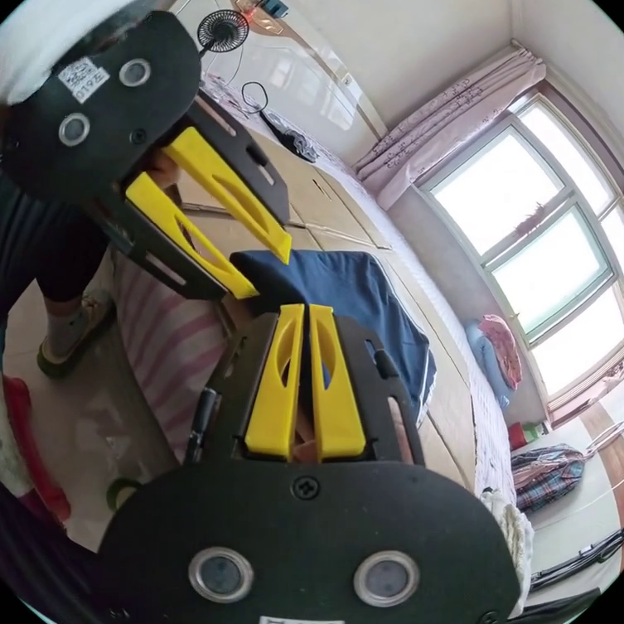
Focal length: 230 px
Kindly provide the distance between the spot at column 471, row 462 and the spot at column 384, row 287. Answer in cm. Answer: 65
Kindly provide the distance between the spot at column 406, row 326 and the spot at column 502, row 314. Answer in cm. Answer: 290
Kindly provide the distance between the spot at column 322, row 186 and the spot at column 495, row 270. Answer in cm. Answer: 286
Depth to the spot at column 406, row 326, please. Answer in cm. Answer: 59
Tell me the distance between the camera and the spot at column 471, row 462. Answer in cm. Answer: 57
